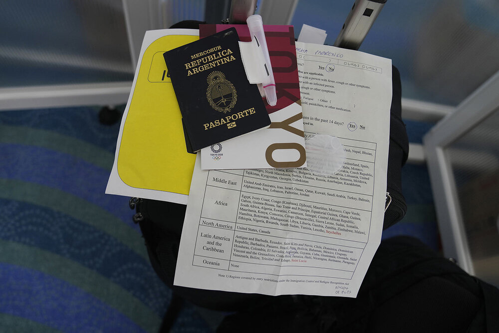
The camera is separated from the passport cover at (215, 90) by 50.1 cm.
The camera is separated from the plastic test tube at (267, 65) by 50.9 cm.
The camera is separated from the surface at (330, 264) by 49.4 cm.
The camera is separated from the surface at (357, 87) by 53.0 cm.
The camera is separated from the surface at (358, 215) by 49.2 cm.
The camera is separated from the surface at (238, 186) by 48.1 cm.
